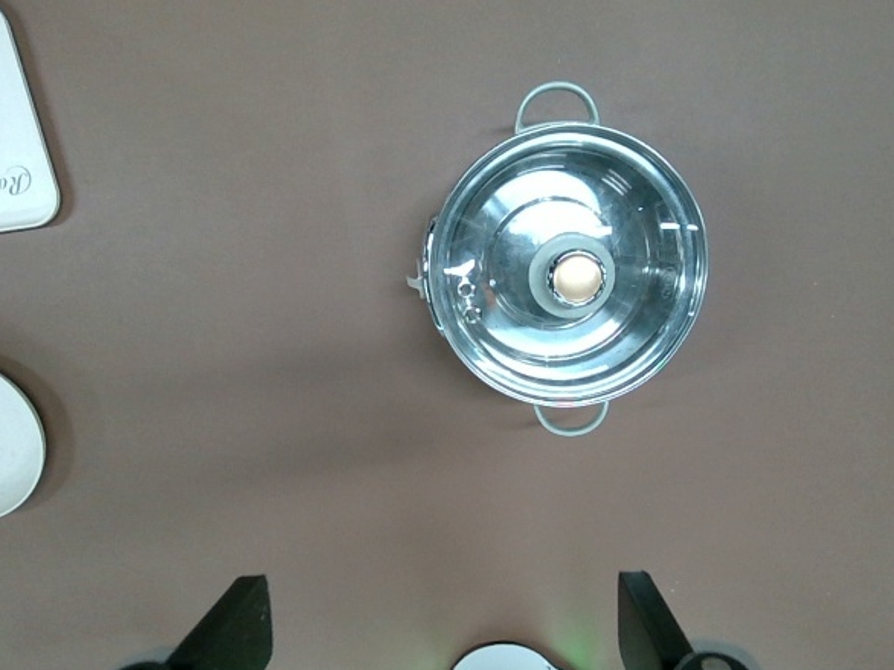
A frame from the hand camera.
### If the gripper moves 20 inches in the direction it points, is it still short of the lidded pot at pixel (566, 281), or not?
No

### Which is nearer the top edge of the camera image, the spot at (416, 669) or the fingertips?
The fingertips are closer to the top edge than the spot at (416, 669).

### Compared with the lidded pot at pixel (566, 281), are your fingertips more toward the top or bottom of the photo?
The fingertips are closer to the bottom edge than the lidded pot at pixel (566, 281).

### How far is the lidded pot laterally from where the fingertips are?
About 3.1 inches right.

